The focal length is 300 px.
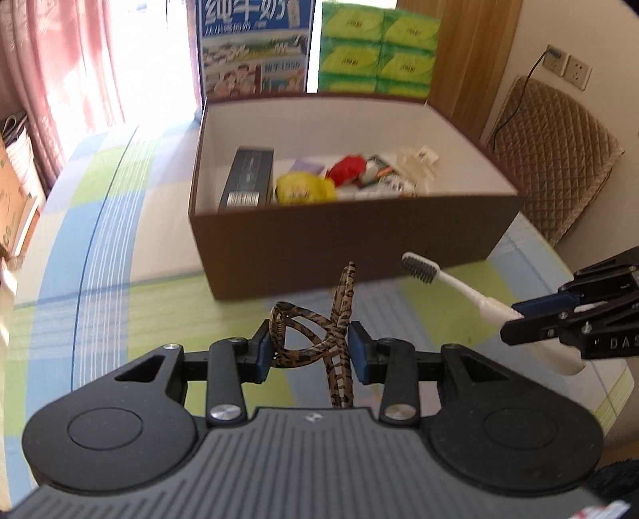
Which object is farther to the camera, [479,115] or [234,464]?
[479,115]

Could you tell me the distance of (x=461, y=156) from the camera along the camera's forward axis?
367mm

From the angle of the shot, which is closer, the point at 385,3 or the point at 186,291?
the point at 186,291

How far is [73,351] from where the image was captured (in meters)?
0.23

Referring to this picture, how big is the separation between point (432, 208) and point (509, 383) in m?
0.20

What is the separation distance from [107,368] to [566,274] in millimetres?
620

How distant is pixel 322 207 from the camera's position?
0.22 metres

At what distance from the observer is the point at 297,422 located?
58 millimetres

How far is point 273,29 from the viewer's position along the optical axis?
418 millimetres

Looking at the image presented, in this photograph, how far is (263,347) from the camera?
0.11m

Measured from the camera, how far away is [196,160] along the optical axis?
245mm

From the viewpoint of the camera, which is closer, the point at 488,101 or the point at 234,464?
the point at 234,464

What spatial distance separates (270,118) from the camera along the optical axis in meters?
0.39

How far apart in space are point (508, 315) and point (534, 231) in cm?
34.9

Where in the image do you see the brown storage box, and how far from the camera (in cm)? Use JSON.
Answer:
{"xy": [352, 236], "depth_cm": 24.9}

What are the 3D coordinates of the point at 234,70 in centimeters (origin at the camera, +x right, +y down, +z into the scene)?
(-14.0, -32.8, 44.6)

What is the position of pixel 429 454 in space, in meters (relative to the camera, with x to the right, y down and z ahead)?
(0.023, 0.040, 0.046)

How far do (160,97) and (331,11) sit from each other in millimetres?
1126
